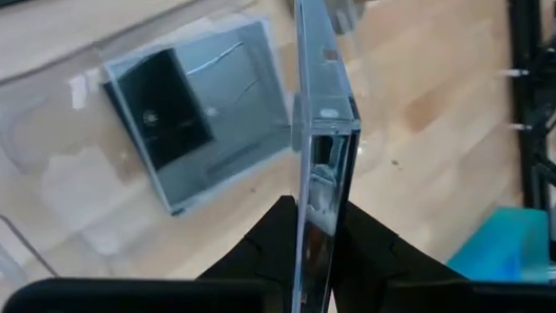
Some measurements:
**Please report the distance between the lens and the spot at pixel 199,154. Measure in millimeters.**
304 millimeters

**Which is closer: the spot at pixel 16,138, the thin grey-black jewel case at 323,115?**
the thin grey-black jewel case at 323,115

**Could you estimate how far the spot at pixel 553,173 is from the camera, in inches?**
26.4 inches

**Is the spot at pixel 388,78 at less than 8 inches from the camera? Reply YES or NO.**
NO

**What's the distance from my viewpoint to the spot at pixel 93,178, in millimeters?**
258 millimeters

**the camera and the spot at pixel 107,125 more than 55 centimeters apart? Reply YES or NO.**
NO

